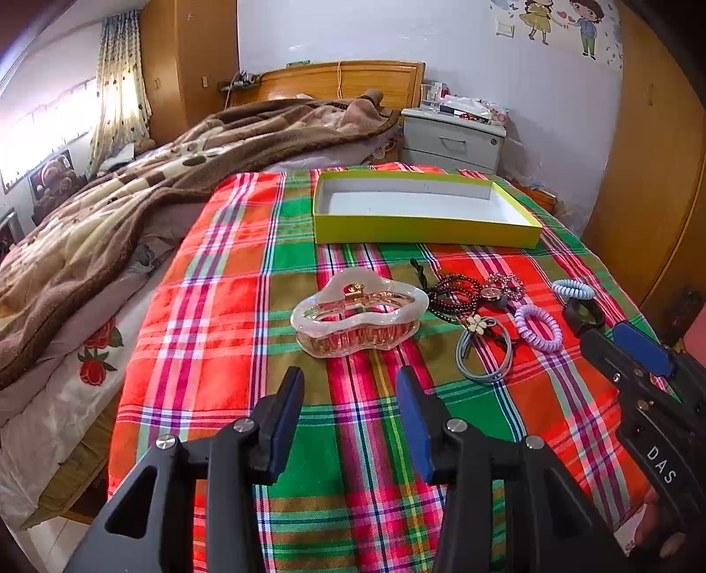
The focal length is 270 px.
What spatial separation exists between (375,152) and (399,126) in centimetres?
16.9

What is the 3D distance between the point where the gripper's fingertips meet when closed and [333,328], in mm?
42

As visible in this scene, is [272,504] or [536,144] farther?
[536,144]

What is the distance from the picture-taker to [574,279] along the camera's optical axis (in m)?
0.25

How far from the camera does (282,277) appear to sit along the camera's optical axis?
0.783 ft

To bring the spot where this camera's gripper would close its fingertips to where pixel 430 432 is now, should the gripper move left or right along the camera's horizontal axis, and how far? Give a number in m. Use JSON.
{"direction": "right", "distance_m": 0.025}

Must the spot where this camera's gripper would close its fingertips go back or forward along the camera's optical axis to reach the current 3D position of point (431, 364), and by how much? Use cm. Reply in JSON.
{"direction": "forward", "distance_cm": 4.9}

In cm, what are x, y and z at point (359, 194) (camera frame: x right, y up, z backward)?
(1.6, 15.8, -37.2)

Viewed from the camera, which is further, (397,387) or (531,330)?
(531,330)

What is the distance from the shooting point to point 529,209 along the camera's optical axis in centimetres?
37.0

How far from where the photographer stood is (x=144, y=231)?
385 millimetres

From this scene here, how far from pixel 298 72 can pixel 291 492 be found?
6.294 ft

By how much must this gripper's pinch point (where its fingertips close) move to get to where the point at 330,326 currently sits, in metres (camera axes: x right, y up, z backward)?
(-0.011, 0.020, -0.036)

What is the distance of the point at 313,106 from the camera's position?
1037mm

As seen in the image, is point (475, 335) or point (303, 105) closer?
point (475, 335)

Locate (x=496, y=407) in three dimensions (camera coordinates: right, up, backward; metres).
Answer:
(0.098, -0.069, -0.152)

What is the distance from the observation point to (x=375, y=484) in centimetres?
12.4

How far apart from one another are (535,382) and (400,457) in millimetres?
115

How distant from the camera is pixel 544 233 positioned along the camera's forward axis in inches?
12.60

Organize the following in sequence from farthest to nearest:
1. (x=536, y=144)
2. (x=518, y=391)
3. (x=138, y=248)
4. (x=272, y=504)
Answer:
(x=536, y=144), (x=138, y=248), (x=518, y=391), (x=272, y=504)

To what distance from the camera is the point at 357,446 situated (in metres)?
0.14

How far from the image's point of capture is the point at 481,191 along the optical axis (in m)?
0.38

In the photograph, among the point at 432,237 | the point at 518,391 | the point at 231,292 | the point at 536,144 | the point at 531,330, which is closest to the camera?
the point at 518,391

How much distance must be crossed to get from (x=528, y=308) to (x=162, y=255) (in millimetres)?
583

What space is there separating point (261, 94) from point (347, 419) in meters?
2.08

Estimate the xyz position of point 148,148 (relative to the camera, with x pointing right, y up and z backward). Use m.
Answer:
(-1.682, 1.299, -1.521)

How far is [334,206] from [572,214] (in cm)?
146.8
